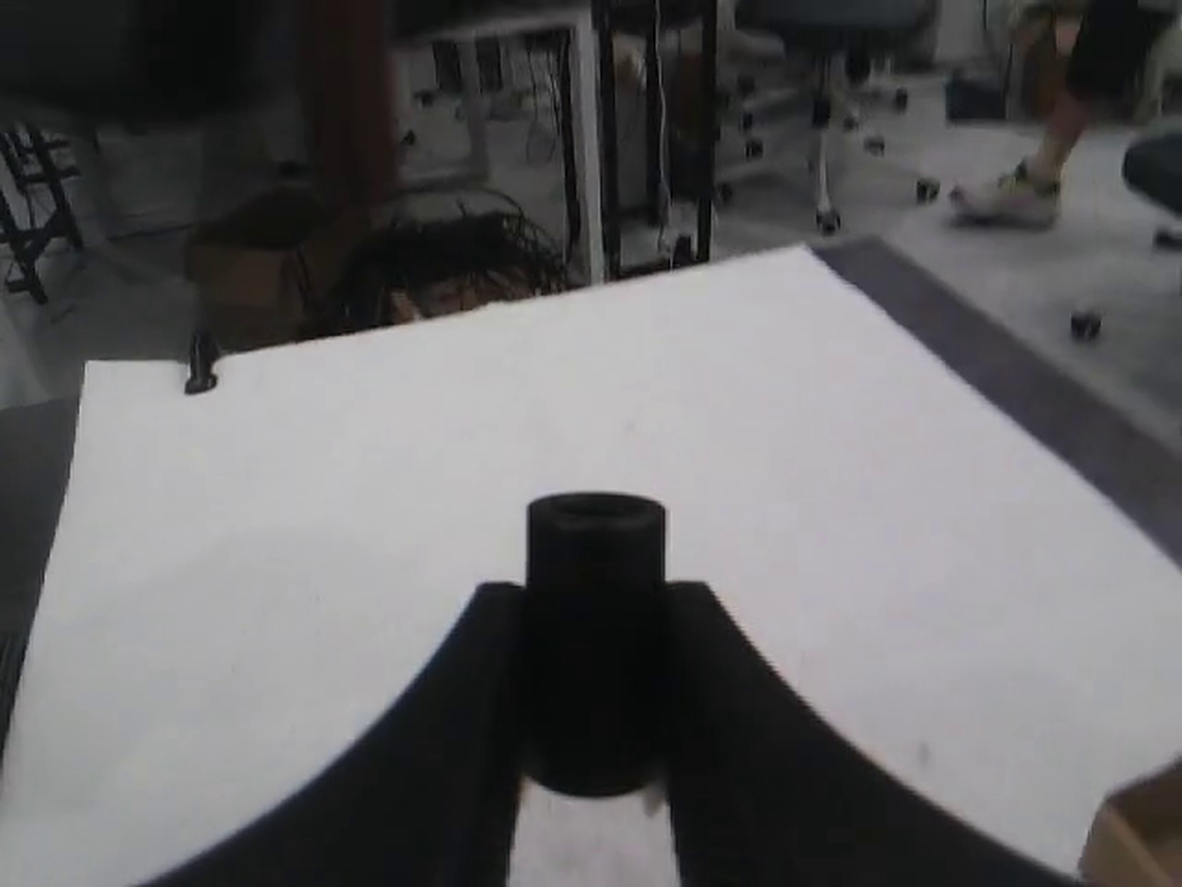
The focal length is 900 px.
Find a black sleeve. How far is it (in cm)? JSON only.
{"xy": [595, 612], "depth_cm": 10.6}
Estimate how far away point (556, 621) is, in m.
0.107
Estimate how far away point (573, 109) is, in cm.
185.3
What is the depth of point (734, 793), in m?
0.076
